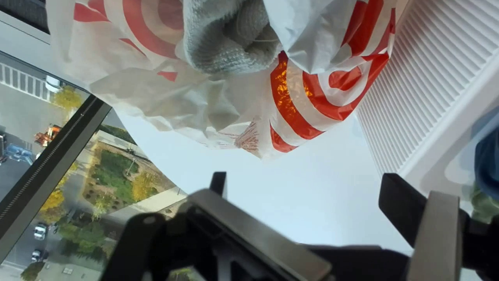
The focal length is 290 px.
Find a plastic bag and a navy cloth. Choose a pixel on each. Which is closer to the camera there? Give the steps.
Plastic bag: pixel (264, 110), depth ≈ 43.3 cm
Navy cloth: pixel (487, 146), depth ≈ 25.8 cm
Depths: 25.8 < 43.3
Closer: navy cloth
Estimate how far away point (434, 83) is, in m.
0.276
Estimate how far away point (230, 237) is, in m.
0.089
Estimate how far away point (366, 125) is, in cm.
40.7
